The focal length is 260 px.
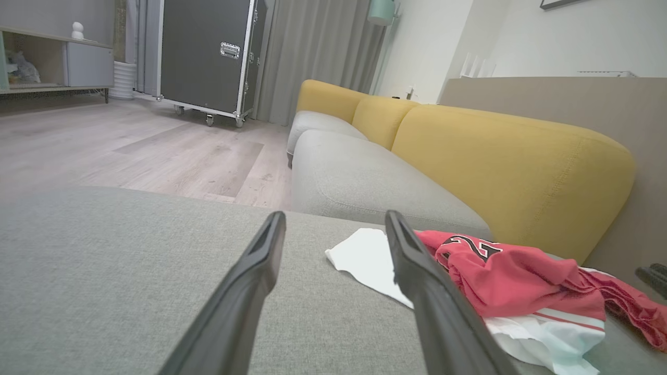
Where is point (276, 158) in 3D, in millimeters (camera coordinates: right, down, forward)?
(-445, -318, 1966)

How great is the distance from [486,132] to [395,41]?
252.4 centimetres

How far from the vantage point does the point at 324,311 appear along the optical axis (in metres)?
0.24

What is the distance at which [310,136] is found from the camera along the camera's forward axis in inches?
53.18

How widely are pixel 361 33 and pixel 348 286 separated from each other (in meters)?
3.72

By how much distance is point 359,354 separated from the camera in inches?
8.09

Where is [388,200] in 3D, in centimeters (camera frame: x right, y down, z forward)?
(14.8, 0.1, 69.0)

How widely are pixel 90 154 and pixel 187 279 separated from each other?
1.50m

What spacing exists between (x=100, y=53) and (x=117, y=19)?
63.7cm

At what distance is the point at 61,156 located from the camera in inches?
44.58

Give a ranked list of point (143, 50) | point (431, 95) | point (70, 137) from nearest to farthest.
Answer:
point (70, 137)
point (431, 95)
point (143, 50)

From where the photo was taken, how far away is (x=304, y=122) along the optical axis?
1.85 m

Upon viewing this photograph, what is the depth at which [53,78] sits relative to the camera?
1.70m

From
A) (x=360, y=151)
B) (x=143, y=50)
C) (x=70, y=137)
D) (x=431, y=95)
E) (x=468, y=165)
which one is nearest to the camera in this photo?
(x=468, y=165)

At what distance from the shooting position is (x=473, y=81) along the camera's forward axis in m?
1.54

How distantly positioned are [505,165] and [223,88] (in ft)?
7.51

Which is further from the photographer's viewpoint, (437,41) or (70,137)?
(437,41)

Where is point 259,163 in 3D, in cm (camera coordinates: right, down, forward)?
(-51.9, -25.3, 176.4)

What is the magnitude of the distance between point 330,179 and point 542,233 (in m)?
0.63

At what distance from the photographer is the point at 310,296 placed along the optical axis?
0.820 feet

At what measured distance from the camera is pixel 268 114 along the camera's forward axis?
3418 mm

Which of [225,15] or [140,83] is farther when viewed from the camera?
[140,83]

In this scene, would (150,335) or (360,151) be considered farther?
(360,151)
